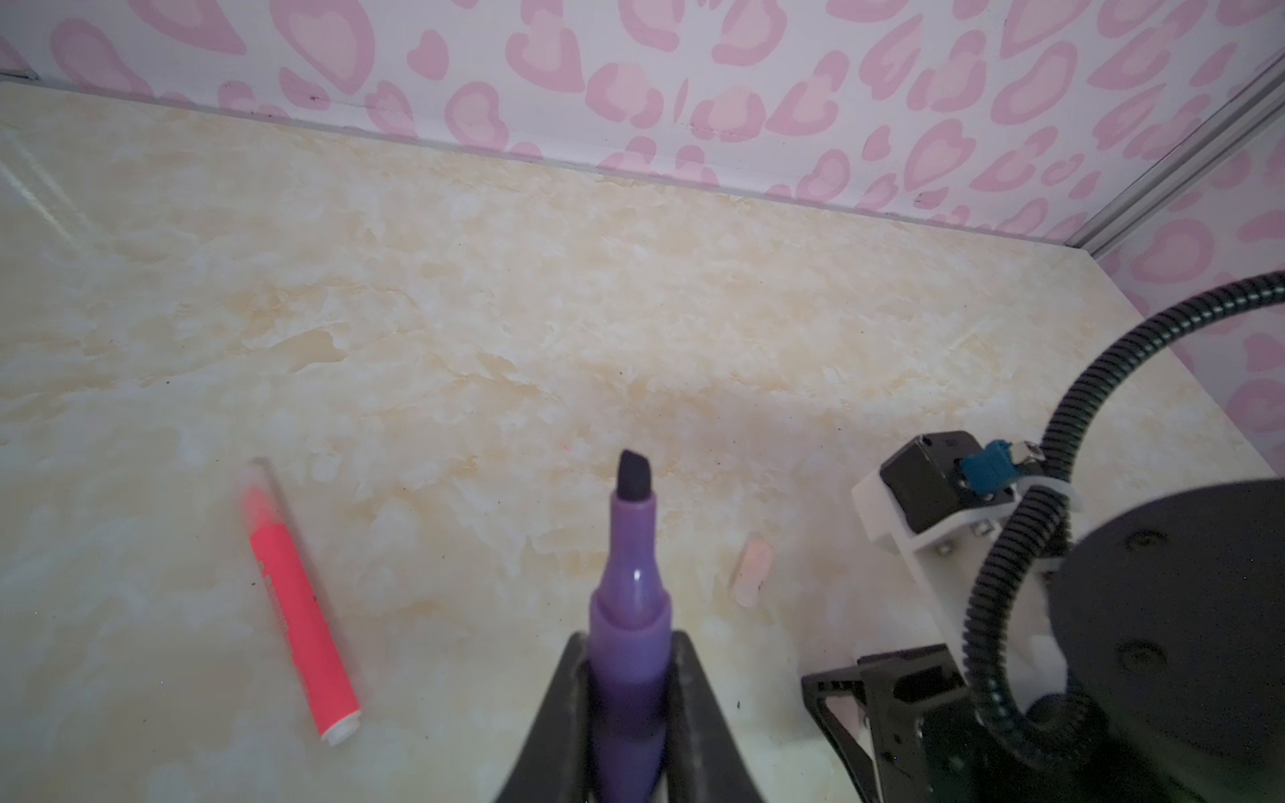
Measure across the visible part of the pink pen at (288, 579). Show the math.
True span ≈ 13.9 cm
Opposite edges: (248, 468), (346, 738)
Apparent span = √((346 - 248)² + (738 - 468)²) = 287 px
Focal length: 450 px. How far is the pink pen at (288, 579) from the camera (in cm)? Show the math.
Depth = focal length × true span / apparent span = 450 × 13.9 / 287 = 21.8 cm
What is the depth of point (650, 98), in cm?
43.2
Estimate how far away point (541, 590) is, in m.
0.240
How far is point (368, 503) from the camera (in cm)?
24.4
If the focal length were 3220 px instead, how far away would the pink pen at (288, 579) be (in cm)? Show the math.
Depth = focal length × true span / apparent span = 3220 × 13.9 / 287 = 156.0 cm
